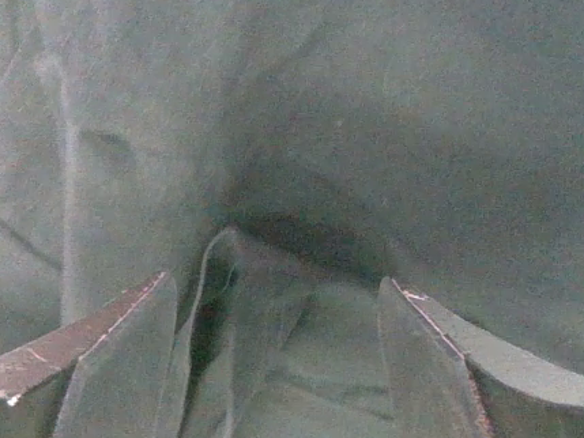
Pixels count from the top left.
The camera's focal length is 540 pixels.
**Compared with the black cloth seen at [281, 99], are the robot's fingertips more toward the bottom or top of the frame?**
Bottom.

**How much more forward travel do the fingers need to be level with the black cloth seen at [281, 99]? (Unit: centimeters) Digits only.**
5.4

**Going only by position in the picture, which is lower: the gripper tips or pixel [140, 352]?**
Pixel [140, 352].

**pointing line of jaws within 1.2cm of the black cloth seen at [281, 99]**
No.

